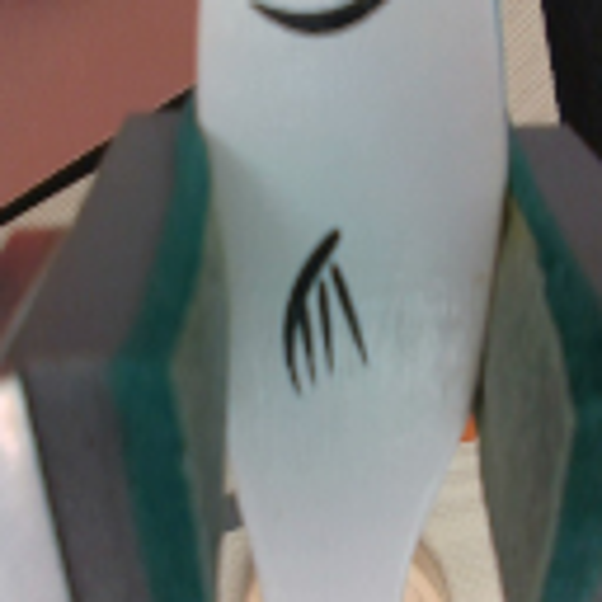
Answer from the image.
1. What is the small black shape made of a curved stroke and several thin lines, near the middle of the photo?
It is a dark marking or logo on a smooth, pale surface.
2. In three-dimensional space, how far apart are the surface at 284,232 and the white flat utensil @ 355,190?
0.010 metres
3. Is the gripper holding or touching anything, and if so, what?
Yes, it has a flat, pale object with black markings between its two padded jaws.
4. What is the distance between the camera and the surface at 435,152?
0.072 metres
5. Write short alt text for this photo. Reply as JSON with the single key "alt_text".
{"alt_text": "Close-up of a pale, flat object with black markings between two grey and green padded gripper jaws."}
